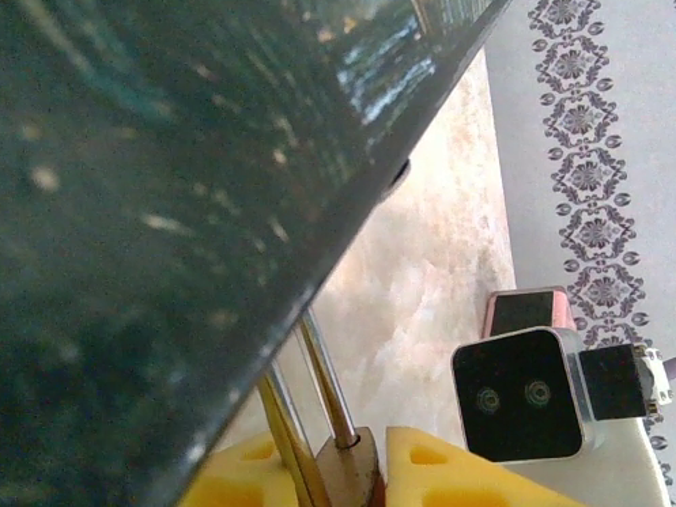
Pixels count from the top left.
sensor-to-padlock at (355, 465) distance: 0.086 metres
